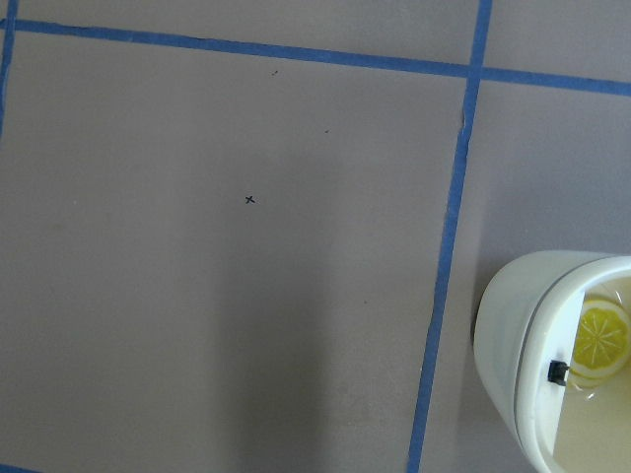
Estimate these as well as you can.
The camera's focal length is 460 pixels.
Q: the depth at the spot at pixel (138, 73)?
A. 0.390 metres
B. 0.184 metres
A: A
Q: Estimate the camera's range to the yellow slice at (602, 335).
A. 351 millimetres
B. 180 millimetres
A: A
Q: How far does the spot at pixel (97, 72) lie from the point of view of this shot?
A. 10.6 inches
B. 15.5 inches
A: B
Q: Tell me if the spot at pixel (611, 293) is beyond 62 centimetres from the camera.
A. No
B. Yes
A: A
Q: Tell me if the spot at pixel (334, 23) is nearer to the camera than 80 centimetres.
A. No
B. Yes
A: B
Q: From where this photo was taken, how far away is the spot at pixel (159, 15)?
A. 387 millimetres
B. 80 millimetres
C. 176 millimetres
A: A
